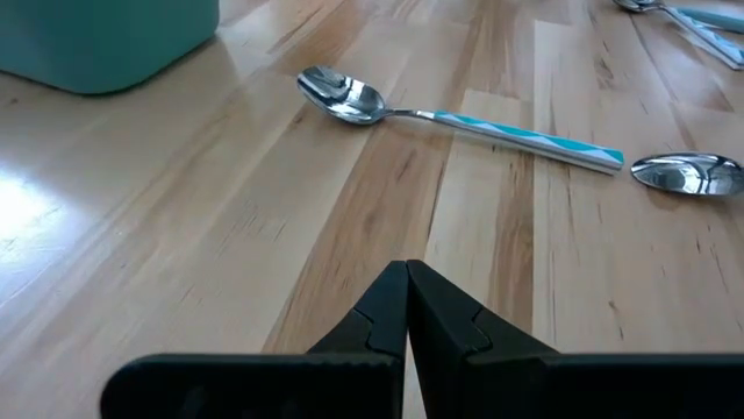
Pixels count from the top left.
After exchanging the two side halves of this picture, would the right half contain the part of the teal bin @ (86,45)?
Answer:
yes
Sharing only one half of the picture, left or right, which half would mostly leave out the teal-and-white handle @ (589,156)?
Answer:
left
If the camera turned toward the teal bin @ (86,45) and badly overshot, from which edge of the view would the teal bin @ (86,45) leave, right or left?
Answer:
right
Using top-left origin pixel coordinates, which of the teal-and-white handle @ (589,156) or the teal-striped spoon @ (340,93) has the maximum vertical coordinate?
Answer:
the teal-and-white handle
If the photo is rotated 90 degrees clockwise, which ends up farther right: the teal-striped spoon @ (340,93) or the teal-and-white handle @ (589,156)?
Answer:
the teal-striped spoon
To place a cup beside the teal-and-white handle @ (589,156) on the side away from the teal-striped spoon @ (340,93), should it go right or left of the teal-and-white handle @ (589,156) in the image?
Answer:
right
